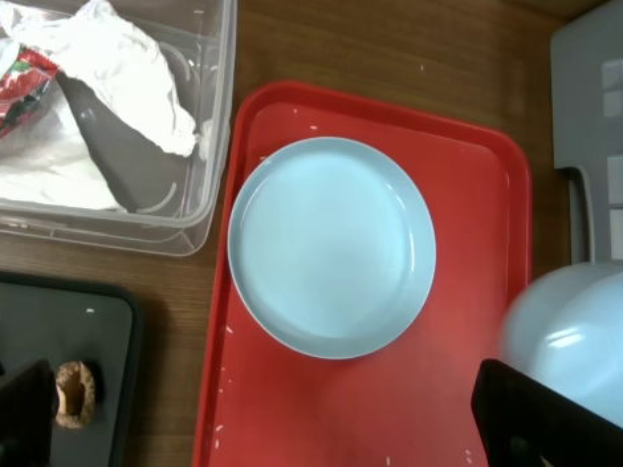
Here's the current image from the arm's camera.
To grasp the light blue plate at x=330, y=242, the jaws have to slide right.
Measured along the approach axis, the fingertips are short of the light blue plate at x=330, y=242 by 261 millimeters.
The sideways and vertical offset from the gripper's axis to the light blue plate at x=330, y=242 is 54 millimeters to the right and 103 millimeters down.
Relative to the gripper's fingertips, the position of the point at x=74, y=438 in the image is lower.
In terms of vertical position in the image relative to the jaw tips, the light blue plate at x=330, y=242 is further up.
